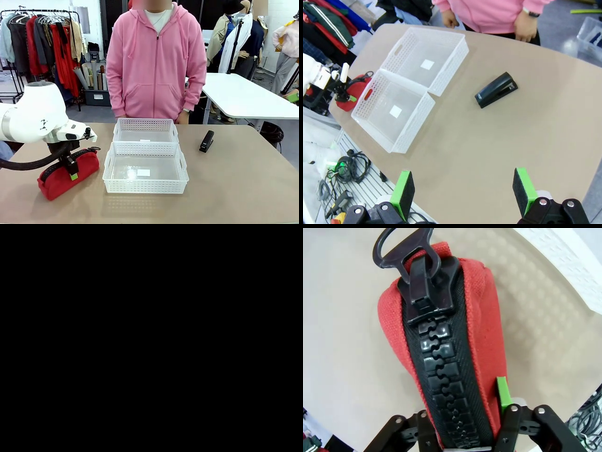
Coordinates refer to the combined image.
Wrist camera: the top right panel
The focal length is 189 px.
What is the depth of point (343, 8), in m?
1.41
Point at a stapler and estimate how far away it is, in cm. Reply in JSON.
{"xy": [497, 89], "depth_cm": 47.9}
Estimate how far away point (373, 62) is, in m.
0.84
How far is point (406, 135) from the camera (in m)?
0.54
